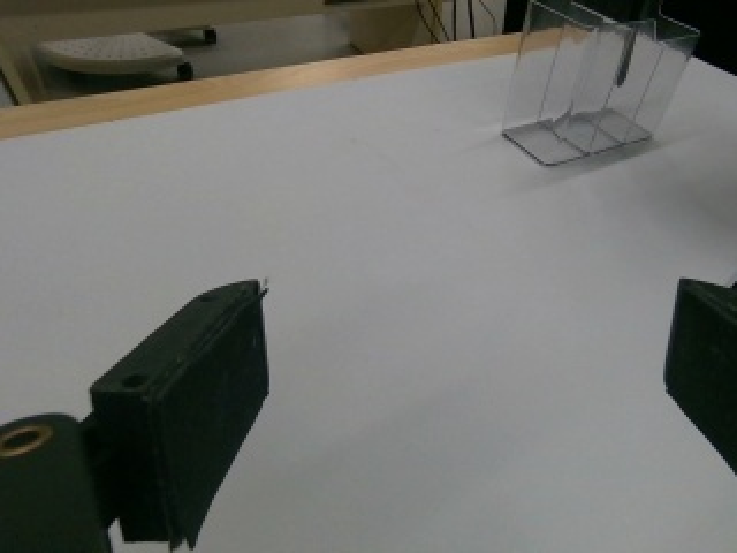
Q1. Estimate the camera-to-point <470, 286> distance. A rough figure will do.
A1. Roughly 27 cm from the viewpoint.

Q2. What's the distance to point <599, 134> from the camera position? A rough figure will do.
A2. Roughly 37 cm.

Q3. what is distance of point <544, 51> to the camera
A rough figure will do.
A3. Looks like 33 cm.

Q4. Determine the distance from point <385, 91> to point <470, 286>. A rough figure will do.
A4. Somewhere around 25 cm.

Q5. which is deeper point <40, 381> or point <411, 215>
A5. Point <411, 215>, I'd say.

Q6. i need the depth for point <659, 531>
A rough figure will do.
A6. 18 cm from the camera.

